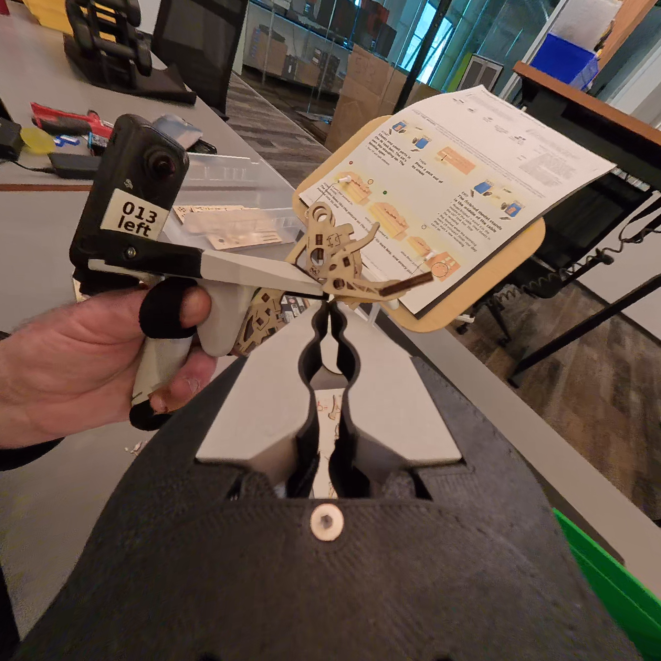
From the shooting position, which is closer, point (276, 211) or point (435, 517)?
point (435, 517)

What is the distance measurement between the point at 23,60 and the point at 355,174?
1.08 metres

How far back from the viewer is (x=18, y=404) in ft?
0.53

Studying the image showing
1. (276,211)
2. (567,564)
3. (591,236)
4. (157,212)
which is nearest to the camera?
(567,564)

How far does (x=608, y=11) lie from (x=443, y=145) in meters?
1.31

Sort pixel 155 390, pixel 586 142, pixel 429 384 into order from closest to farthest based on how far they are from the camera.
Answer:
pixel 429 384
pixel 155 390
pixel 586 142

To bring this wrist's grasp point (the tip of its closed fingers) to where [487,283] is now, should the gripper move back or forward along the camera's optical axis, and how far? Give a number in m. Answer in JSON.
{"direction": "forward", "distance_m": 0.214}

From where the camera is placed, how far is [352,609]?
0.04m

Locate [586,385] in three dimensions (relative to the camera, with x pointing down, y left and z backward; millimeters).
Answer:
(423, -1957, -2121)

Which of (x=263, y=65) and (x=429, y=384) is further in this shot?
(x=263, y=65)

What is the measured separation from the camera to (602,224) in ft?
5.49

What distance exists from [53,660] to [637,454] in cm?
279.1

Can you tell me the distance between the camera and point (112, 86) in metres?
0.85

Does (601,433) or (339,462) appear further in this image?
(601,433)

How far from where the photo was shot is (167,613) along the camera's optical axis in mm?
40

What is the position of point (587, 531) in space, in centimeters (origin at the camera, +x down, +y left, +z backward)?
(33.7, -43.0, -46.4)

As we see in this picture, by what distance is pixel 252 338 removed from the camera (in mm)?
171

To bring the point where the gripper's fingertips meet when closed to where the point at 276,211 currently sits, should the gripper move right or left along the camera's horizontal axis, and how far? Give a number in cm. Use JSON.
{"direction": "left", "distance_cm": 11.1}

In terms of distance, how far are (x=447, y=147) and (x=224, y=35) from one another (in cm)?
144.3

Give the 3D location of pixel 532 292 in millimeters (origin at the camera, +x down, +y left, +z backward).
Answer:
(-219, -1176, -1613)

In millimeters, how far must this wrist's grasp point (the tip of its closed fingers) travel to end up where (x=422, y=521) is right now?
115

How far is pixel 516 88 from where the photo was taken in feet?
9.86

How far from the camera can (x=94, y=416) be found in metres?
0.18

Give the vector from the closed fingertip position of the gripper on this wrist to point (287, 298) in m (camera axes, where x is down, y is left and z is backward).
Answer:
(-0.045, 0.081, -0.366)

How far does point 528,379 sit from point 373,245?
201.1cm

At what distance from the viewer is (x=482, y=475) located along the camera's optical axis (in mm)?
61

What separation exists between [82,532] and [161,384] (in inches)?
8.34
